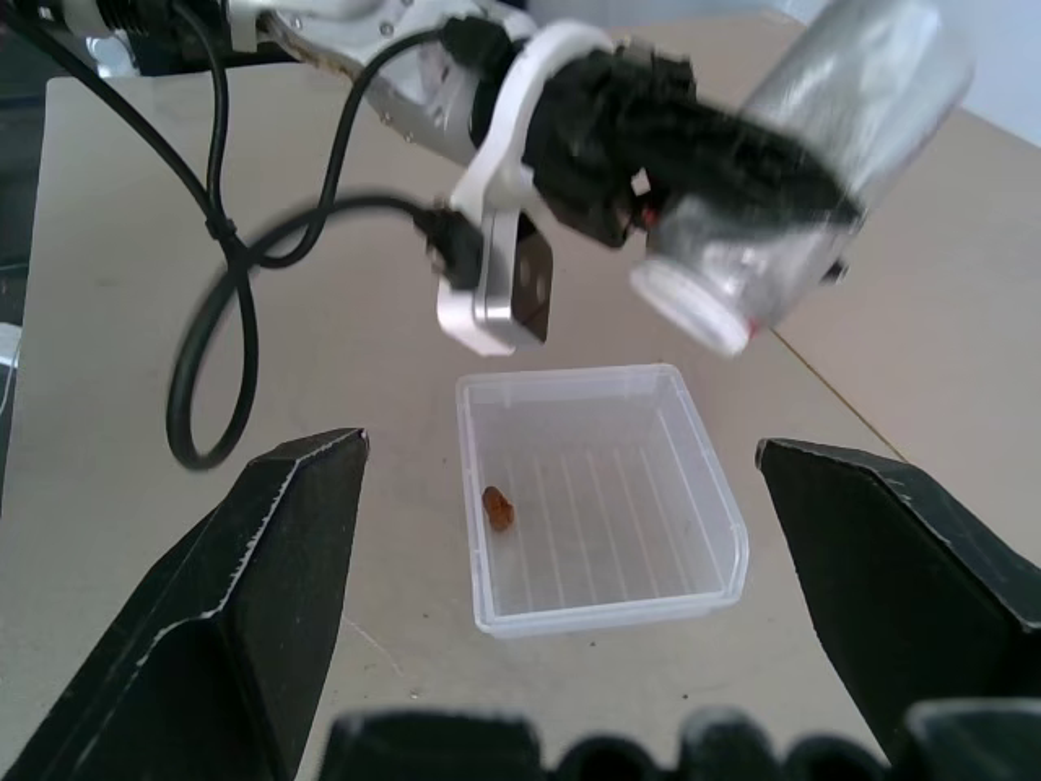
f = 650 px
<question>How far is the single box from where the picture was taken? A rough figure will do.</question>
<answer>290 mm</answer>
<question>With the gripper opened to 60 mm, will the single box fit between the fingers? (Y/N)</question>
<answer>N</answer>
